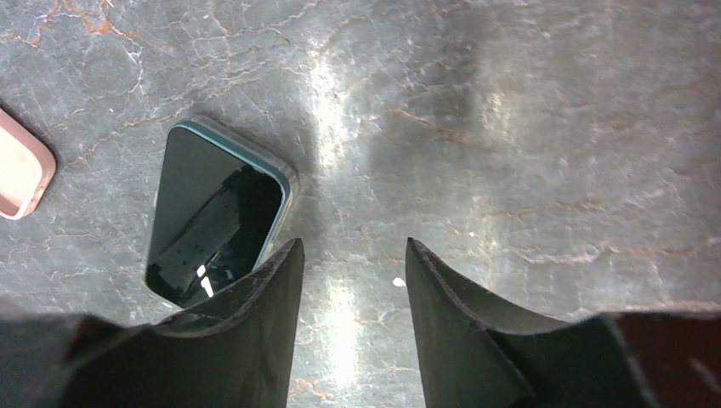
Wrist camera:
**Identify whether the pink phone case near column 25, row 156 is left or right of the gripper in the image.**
left

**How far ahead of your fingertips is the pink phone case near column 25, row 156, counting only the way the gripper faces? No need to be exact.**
10 cm

